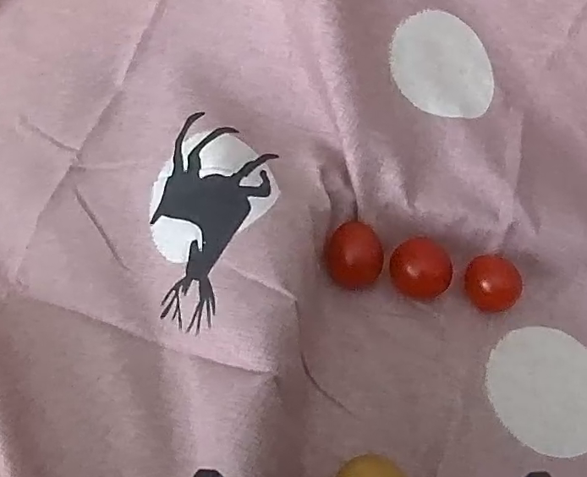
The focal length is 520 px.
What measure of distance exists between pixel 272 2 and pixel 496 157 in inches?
5.64

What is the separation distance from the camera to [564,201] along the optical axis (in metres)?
0.25

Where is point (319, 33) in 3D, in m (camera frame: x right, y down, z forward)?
(0.009, -0.101, 0.240)

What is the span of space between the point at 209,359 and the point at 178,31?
0.628 feet

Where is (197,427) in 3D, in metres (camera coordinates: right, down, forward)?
(-0.036, 0.066, 0.176)

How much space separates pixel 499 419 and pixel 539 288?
0.264 ft

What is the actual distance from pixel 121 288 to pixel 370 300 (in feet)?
0.38

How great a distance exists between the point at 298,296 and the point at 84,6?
23.8 cm

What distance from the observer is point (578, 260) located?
0.777ft

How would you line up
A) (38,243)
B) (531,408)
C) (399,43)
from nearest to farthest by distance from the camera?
(531,408), (38,243), (399,43)

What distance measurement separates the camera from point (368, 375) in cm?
20.7

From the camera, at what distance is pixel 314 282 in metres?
0.22

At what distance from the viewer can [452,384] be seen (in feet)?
0.68

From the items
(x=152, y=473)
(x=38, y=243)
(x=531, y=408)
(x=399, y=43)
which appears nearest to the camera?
(x=152, y=473)

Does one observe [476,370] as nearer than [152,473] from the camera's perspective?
No

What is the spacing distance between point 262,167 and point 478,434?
15.0 cm

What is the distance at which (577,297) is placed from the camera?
9.40 inches

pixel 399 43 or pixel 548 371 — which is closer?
pixel 548 371

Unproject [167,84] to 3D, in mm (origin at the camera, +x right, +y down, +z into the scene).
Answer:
(-70, -86, 273)

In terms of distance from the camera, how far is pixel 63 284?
0.23 m

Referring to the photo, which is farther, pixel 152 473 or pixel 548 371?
pixel 548 371

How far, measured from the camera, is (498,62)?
27.8cm

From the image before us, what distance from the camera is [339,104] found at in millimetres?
237
